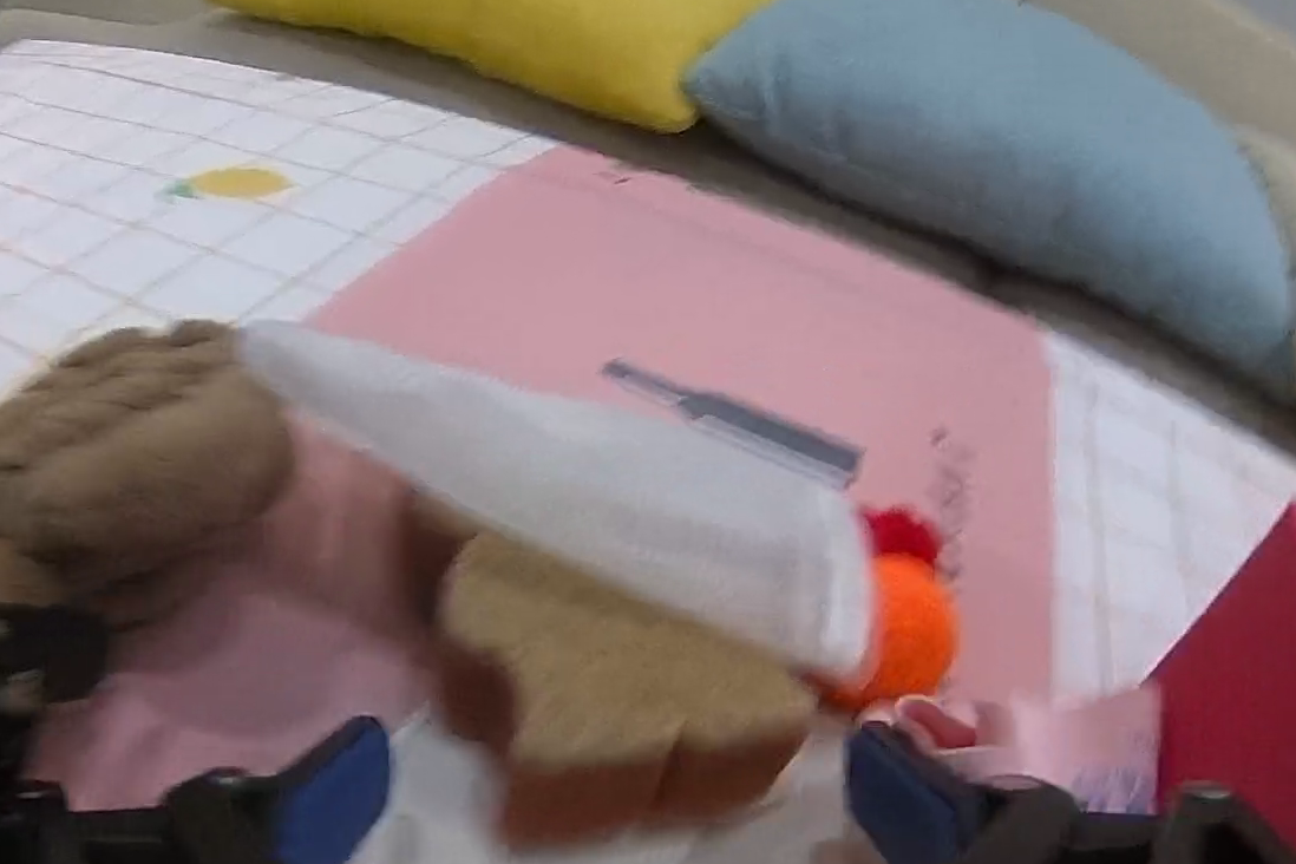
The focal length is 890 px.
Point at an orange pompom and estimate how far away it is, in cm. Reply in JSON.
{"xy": [914, 630], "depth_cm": 20.9}
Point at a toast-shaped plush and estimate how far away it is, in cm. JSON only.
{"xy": [619, 709], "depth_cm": 16.3}
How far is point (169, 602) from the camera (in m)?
0.19
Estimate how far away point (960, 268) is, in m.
0.51
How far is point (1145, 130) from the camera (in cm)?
47.6
